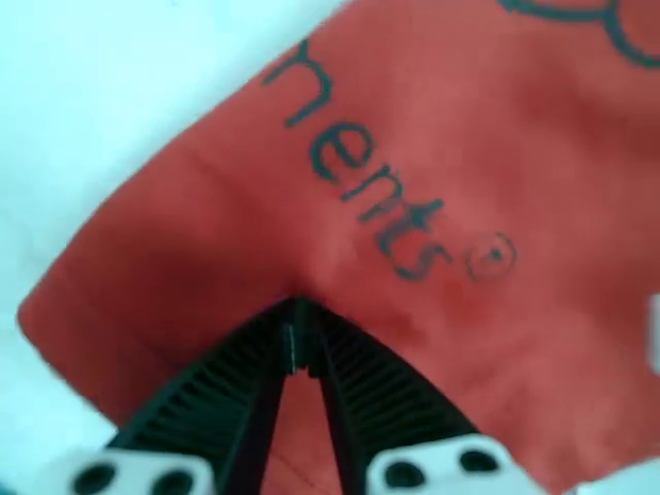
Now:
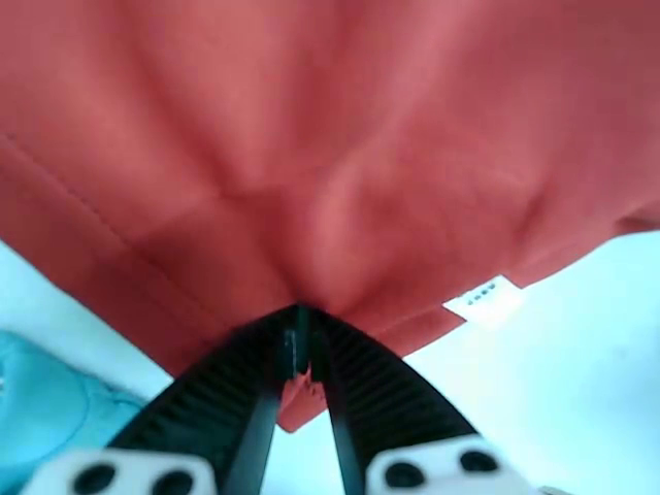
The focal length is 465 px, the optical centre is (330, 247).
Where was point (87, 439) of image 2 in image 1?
out of view
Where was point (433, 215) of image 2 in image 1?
hidden
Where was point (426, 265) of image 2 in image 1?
hidden
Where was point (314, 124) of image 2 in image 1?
hidden
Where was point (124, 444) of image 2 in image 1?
on the gripper
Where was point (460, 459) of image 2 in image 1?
on the gripper
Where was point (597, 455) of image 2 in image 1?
out of view
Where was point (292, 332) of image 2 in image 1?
on the gripper
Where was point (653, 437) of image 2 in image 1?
out of view
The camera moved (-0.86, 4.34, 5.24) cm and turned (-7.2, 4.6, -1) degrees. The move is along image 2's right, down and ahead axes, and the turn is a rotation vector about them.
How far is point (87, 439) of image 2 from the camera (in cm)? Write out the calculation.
In image 1: out of view, so can't triangulate
Depth: about 11.7 cm
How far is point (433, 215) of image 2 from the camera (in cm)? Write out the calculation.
In image 1: hidden, so can't triangulate
Depth: about 11.8 cm
